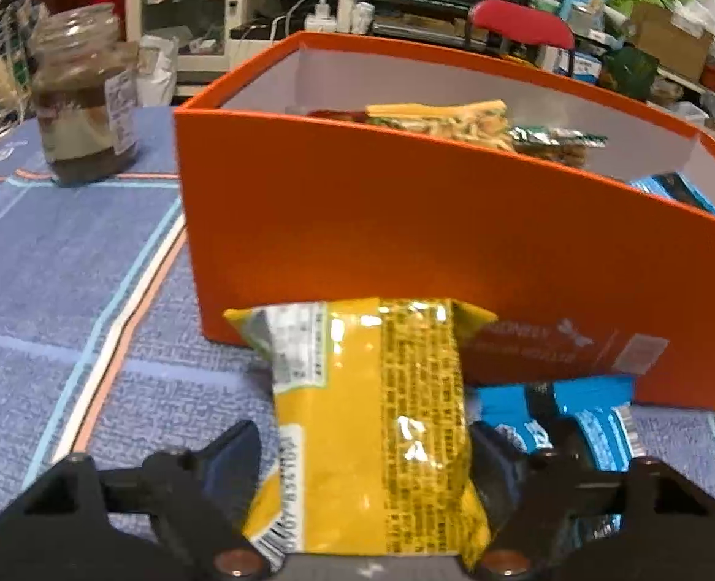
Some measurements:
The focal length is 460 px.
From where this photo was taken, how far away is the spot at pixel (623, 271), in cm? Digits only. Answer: 14
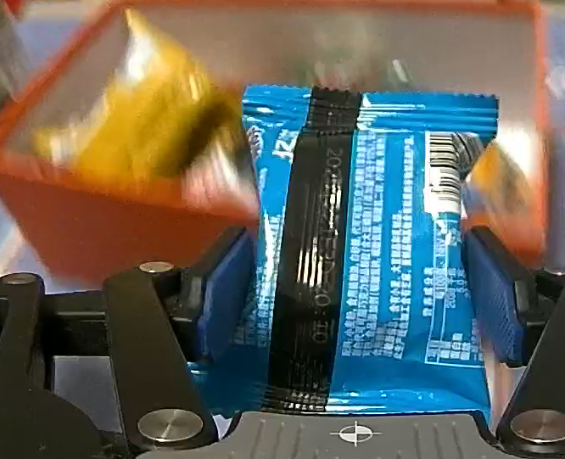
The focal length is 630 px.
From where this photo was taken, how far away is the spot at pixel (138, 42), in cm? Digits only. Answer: 33
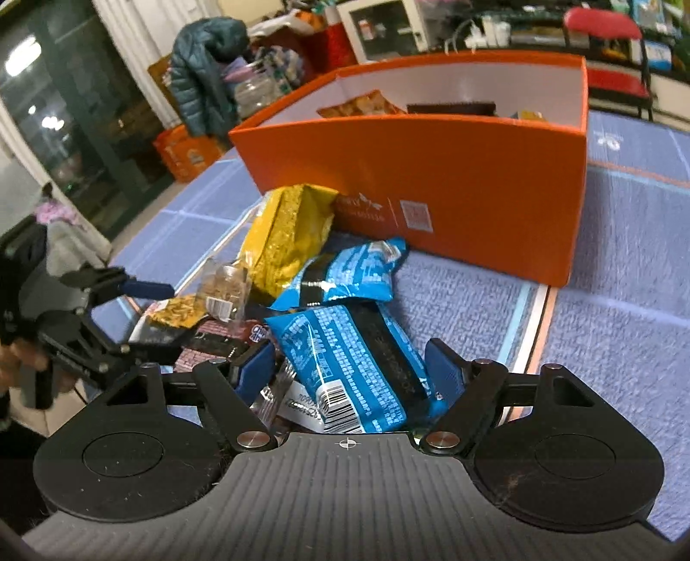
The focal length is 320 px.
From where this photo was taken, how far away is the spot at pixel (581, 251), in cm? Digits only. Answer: 18
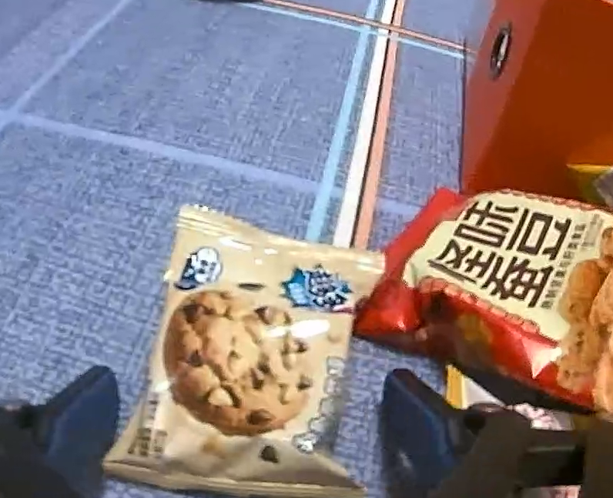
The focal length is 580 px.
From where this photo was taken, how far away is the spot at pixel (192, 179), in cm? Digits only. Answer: 22
